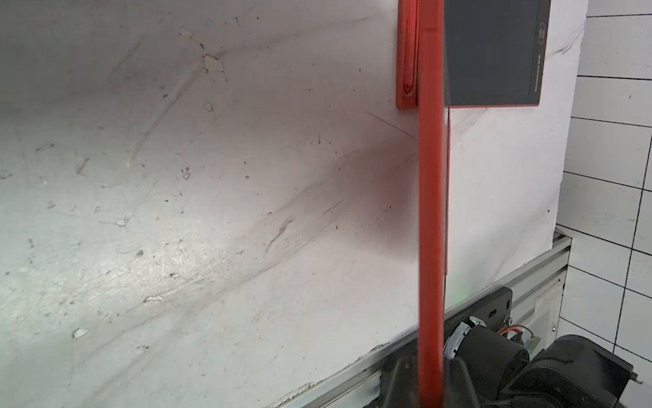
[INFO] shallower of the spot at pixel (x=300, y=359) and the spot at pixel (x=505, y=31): the spot at pixel (x=300, y=359)
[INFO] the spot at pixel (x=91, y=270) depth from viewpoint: 0.19 m
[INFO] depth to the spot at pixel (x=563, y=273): 0.56 m
